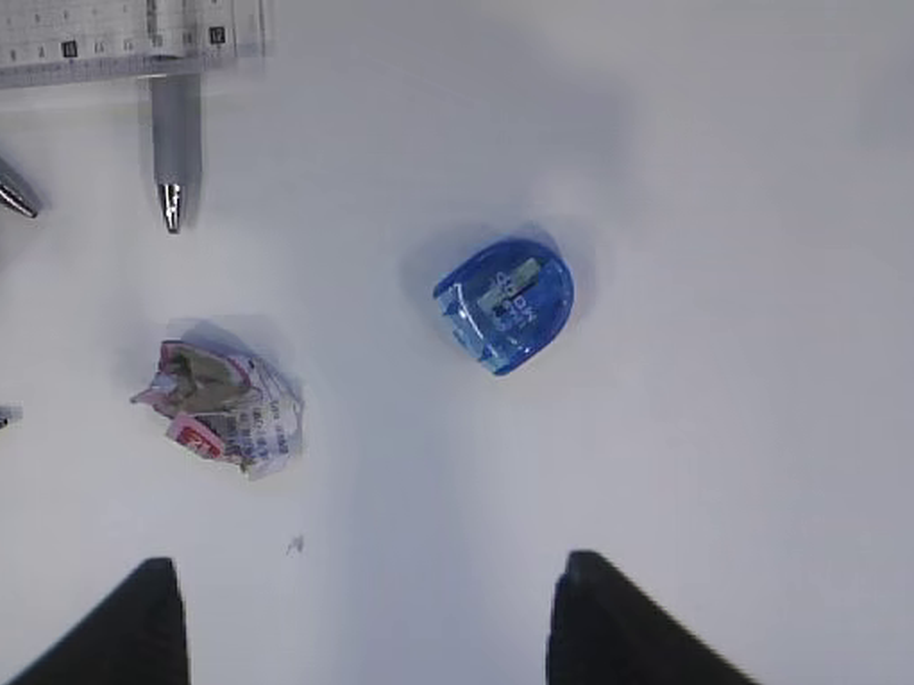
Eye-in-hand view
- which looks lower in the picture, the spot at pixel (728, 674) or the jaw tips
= the spot at pixel (728, 674)
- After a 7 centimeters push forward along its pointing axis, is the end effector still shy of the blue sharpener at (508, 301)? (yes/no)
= yes
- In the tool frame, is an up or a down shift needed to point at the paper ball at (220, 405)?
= down
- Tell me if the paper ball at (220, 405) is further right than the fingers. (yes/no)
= no
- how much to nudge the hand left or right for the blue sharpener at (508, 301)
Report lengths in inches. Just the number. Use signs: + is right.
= 1.9
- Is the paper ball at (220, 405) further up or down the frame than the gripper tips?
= up
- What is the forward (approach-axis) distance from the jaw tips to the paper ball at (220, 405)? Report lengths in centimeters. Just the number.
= 16.4
